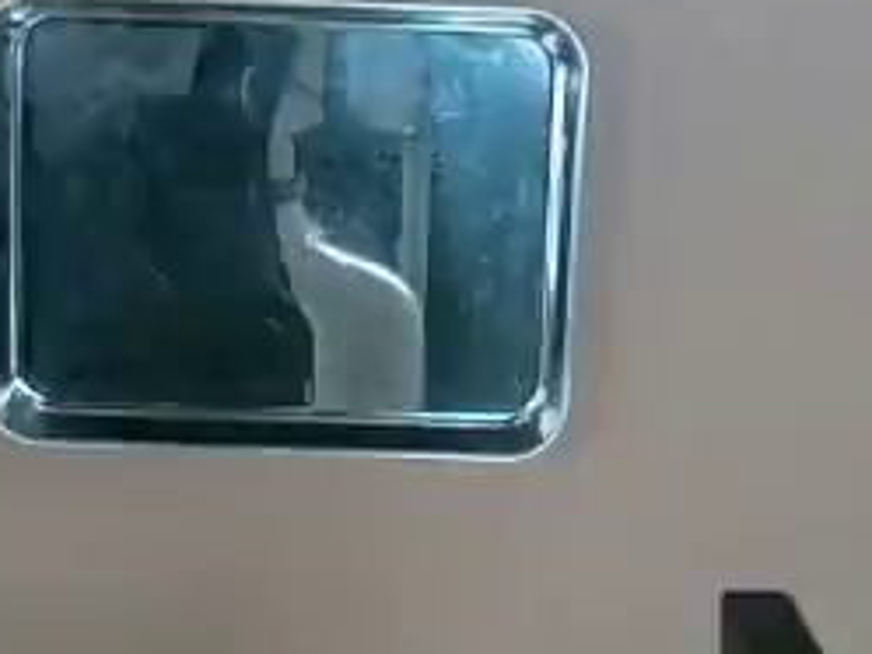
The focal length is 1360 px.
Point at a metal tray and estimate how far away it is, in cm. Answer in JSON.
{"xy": [274, 225], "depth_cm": 60.9}
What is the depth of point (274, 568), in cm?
63.7
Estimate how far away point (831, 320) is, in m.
0.621
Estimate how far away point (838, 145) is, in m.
0.611
